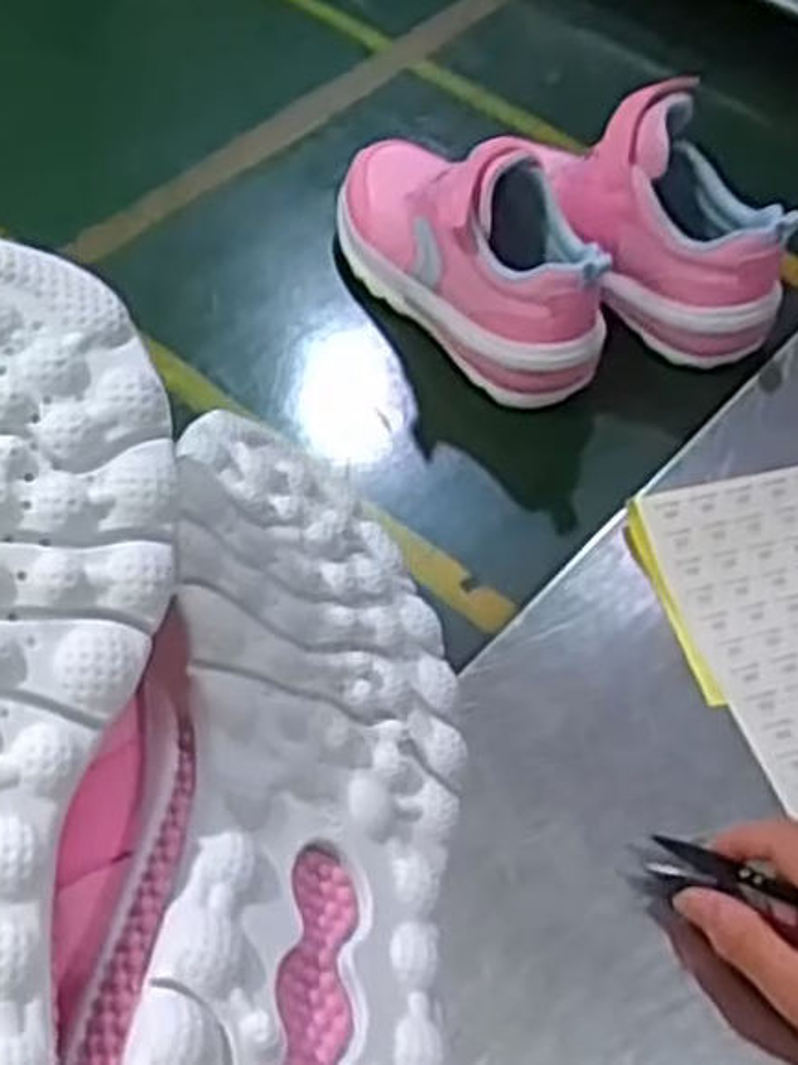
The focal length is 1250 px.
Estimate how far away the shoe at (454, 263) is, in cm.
71.8
